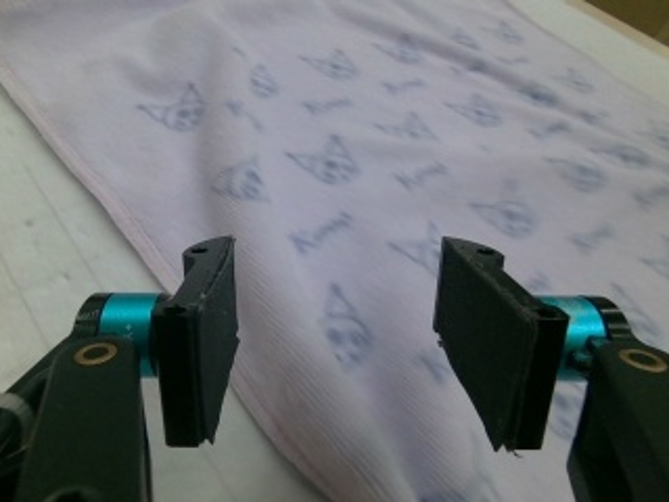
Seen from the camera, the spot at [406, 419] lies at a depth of 13.7 centimeters.
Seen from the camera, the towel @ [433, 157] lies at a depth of 22.1 centimeters.
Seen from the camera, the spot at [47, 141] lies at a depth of 16.3 centimeters.
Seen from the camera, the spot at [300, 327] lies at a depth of 14.5 centimeters.
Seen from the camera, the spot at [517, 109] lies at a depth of 27.3 centimeters.
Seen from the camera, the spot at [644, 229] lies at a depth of 23.1 centimeters.
